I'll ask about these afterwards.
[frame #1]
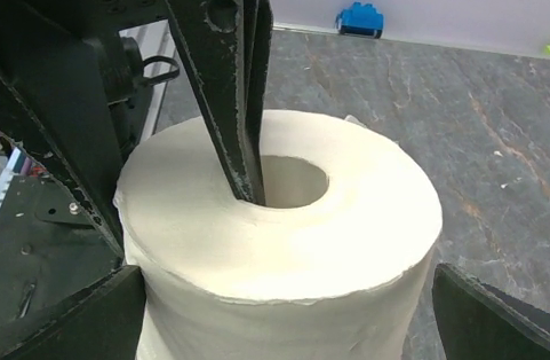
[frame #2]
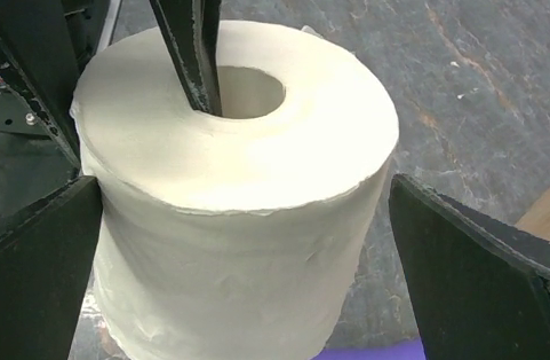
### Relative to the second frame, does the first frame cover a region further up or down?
Up.

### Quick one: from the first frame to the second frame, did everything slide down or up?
Up.

